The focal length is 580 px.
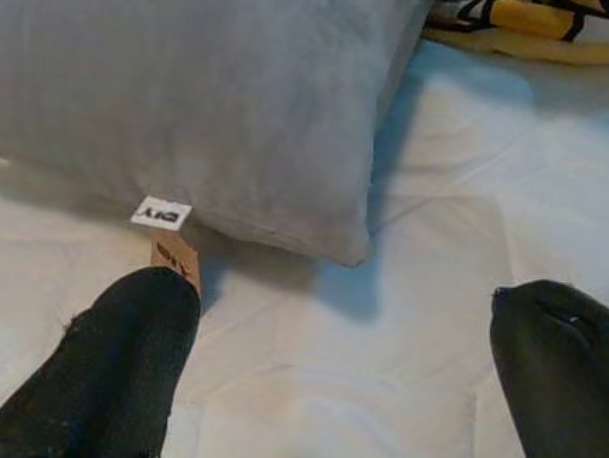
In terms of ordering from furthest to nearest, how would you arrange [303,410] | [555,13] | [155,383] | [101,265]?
[555,13], [101,265], [303,410], [155,383]

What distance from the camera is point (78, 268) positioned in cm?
30.0

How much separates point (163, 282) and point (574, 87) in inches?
13.08

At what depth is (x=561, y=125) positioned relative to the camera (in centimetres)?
33.4

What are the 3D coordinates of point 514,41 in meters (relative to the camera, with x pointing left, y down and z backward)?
(-0.133, -0.118, -0.368)

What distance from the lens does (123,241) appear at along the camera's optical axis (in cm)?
30.9

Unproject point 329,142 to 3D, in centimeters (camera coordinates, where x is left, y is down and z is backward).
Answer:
(-1.0, -3.4, -23.1)

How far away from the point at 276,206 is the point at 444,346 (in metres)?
0.102

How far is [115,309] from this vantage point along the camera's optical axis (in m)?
0.080

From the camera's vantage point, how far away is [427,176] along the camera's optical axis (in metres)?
0.318

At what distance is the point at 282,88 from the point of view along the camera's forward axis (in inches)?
9.09

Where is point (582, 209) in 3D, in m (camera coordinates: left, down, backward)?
(-0.146, -0.010, -0.303)

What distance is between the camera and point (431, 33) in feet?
1.288

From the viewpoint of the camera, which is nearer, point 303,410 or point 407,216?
point 303,410

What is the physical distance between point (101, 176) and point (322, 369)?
0.447 ft

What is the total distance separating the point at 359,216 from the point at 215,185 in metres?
0.060

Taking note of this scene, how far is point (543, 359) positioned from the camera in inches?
3.32

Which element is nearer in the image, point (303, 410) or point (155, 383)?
point (155, 383)

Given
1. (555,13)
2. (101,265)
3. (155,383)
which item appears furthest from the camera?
(555,13)

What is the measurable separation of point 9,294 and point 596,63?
36.5cm

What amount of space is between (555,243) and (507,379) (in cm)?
21.7

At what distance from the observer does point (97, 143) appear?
25.8cm
